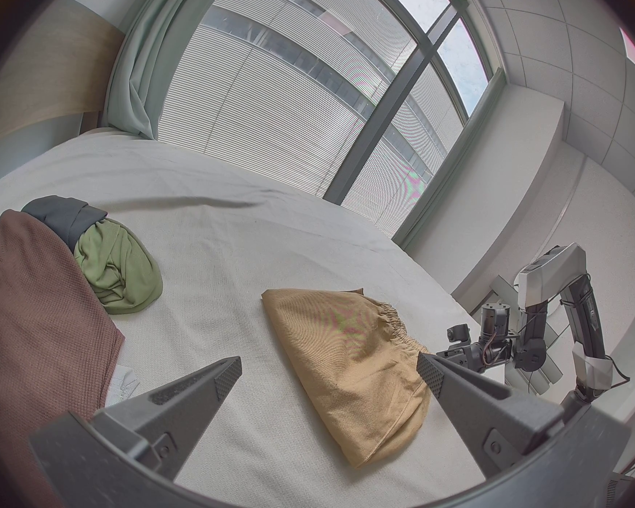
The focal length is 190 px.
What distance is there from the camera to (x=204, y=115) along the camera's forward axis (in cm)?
78.4

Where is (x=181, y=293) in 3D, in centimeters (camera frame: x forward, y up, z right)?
(21.3, -4.9, -17.8)

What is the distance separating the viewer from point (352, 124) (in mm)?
1224

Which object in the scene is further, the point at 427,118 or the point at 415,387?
the point at 427,118

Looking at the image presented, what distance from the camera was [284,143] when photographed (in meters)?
1.101

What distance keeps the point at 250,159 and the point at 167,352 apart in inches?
45.98

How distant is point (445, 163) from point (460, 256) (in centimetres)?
98.0

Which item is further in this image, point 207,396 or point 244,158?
point 244,158

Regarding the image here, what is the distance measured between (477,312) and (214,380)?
2641mm

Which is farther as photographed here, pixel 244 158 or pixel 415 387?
pixel 244 158

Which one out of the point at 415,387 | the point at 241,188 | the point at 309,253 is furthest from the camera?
the point at 241,188

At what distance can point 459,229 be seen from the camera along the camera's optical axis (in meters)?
1.622

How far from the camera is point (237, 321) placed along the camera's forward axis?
224 mm

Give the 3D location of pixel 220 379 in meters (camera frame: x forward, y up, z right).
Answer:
(0.068, -0.055, -0.044)

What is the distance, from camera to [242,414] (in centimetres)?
13.8

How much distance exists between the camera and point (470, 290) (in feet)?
6.130

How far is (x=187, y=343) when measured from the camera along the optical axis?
0.552ft

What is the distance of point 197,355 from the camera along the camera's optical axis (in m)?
0.164

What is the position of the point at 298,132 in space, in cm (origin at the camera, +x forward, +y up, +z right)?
(109.8, 78.0, -12.9)

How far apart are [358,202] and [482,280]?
1.817 m

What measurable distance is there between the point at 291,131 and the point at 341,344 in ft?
4.070

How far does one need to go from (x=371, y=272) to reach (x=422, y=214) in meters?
1.640

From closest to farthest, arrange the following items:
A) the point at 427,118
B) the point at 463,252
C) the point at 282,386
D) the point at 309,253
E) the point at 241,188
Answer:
the point at 282,386, the point at 309,253, the point at 241,188, the point at 427,118, the point at 463,252
